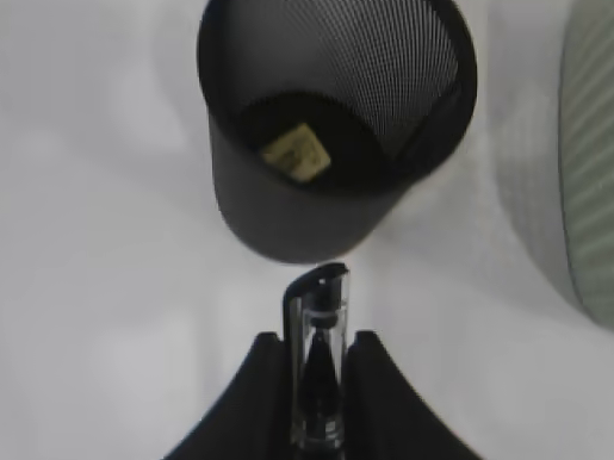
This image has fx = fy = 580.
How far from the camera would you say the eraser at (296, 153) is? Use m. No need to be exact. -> Its depth is about 0.25 meters.
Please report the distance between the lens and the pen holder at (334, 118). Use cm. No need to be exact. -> I'd say 26 centimeters.
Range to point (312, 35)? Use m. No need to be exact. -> 0.22 meters or so.
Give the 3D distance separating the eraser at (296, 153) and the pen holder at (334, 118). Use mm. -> ~26 millimeters
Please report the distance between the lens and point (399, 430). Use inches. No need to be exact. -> Estimated at 3 inches.
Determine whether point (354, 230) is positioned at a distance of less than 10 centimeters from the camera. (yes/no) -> No.
